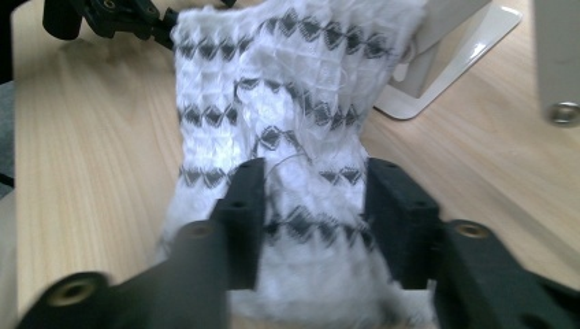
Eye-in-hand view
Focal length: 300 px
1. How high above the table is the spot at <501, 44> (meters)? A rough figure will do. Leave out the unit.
0.00
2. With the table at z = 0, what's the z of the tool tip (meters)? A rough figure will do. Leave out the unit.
0.03
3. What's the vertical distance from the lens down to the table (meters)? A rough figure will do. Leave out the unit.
0.13
